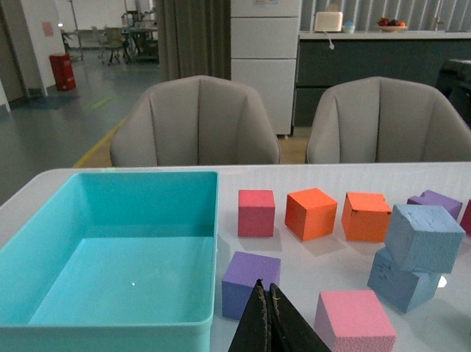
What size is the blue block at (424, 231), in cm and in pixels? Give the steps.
True size ~ 7.8 cm
Edge pixels: (422, 270), (426, 206)
Size in pixels = sqrt((426 - 422)**2 + (270 - 206)**2) = 64 px
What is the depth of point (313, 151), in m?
0.95
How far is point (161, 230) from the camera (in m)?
0.59
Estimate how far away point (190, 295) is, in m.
0.46
